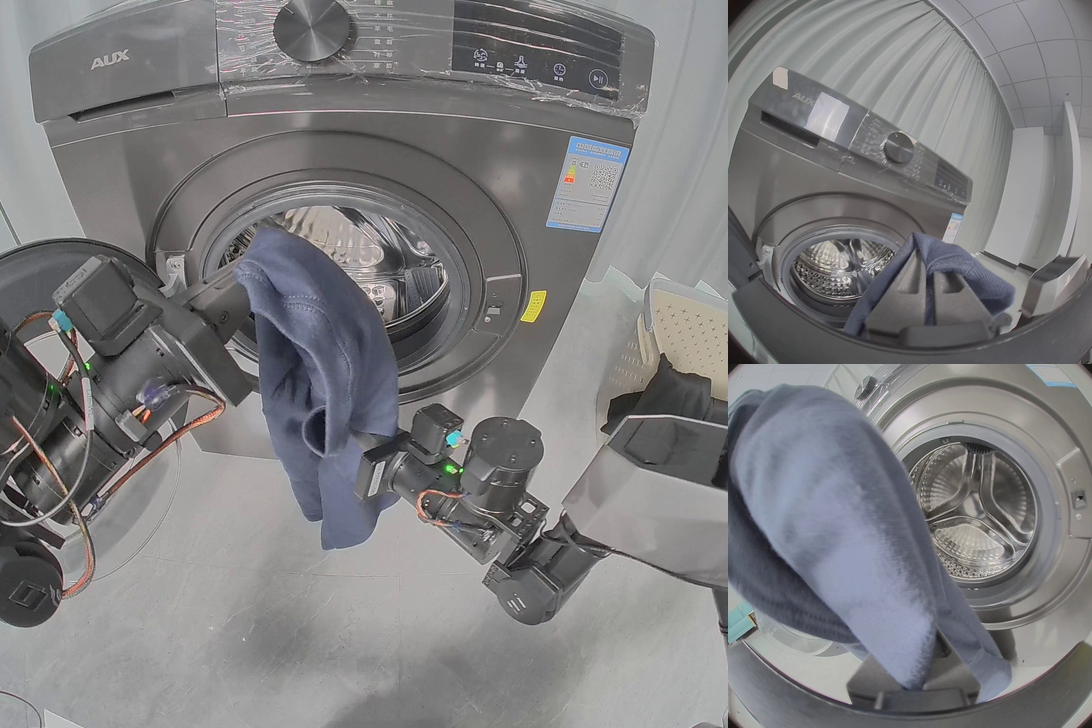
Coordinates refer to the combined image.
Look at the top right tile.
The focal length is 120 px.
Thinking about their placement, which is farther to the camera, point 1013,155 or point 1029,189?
point 1013,155

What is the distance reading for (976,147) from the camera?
130.0cm

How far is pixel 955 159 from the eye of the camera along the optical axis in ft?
3.697

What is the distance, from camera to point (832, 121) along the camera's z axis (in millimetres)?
169

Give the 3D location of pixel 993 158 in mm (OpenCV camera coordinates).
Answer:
(1255, -356, 1592)

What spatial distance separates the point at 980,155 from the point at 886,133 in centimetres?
149.2

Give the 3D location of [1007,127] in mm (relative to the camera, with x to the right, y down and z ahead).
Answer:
(1963, -1139, 1924)

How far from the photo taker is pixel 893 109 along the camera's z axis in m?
0.771

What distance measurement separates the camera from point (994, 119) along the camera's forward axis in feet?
5.077

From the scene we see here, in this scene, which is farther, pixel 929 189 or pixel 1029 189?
pixel 1029 189

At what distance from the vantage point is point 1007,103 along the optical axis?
173.6 centimetres

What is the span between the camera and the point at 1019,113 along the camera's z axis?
175.4 cm

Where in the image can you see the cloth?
(965, 270)

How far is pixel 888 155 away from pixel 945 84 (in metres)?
1.233

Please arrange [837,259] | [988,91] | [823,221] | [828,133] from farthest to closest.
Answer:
[988,91] → [837,259] → [823,221] → [828,133]

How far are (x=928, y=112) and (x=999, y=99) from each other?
198.1 cm

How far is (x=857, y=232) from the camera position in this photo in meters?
0.222

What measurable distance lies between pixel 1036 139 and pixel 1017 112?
0.742 metres
